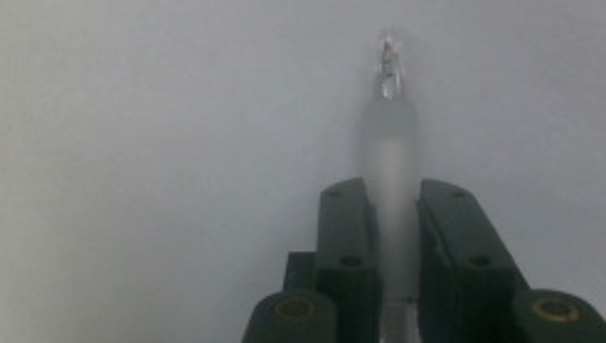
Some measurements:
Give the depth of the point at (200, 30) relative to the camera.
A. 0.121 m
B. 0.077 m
A

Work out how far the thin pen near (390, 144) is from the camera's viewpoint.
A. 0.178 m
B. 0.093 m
B

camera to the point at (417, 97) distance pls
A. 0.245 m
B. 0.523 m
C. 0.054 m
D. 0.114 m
D

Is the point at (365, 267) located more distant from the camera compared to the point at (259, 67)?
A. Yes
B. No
B

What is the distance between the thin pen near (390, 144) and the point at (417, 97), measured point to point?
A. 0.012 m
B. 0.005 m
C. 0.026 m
C

